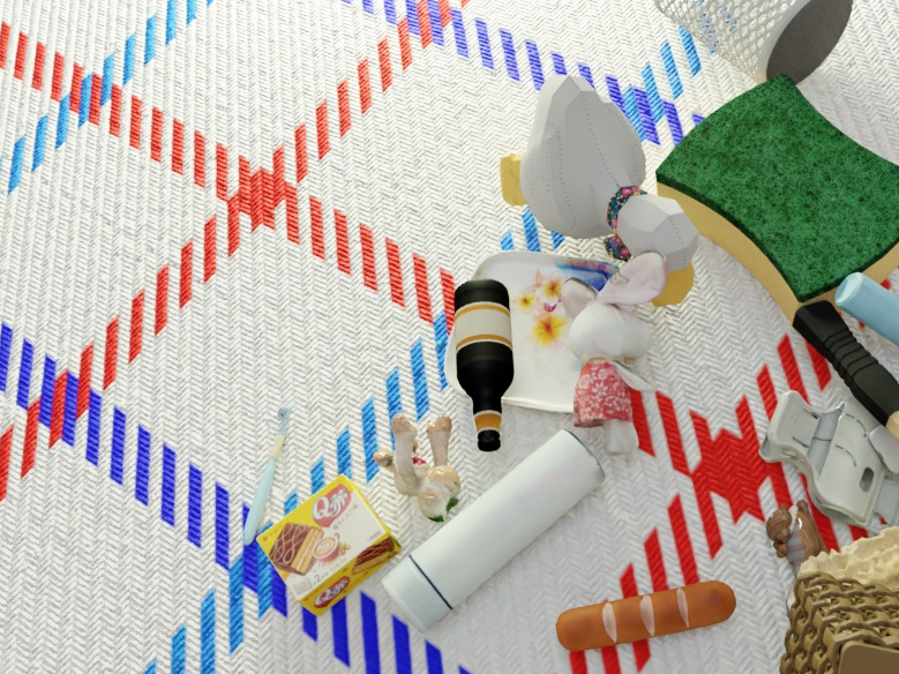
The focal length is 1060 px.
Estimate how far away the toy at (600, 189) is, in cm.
111.3
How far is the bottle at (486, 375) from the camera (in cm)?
108.0
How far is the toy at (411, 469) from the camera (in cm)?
104.5
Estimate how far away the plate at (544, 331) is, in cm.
113.7
